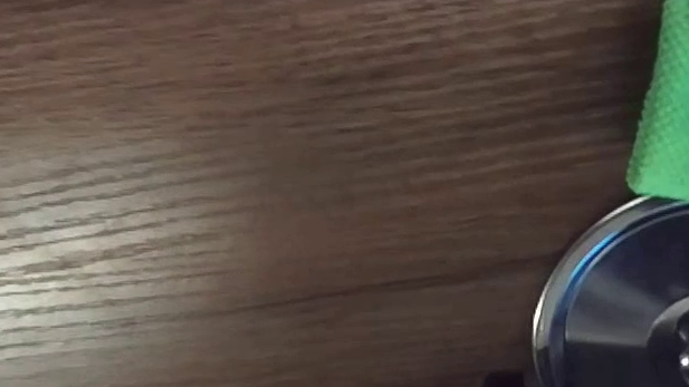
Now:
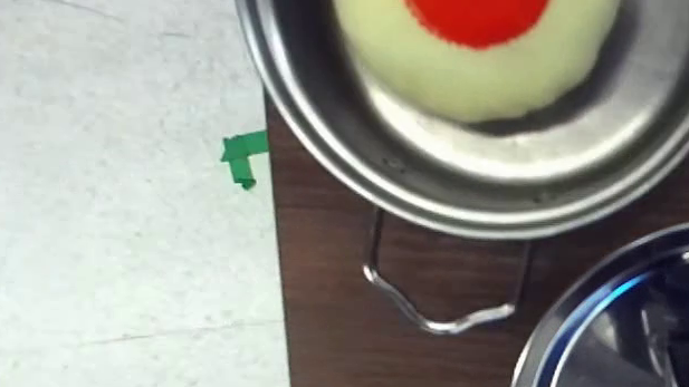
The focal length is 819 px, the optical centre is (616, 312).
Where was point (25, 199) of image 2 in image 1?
out of view
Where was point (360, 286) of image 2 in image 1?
out of view
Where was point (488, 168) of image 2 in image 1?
out of view
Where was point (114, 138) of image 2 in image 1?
out of view
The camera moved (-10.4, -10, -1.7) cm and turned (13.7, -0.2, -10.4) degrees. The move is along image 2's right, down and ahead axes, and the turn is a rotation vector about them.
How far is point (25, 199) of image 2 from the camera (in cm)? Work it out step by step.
In image 1: out of view, so can't triangulate
Depth by eye ≈ 92.6 cm
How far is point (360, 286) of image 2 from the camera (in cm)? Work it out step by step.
In image 1: out of view, so can't triangulate
Depth by eye ≈ 20.8 cm
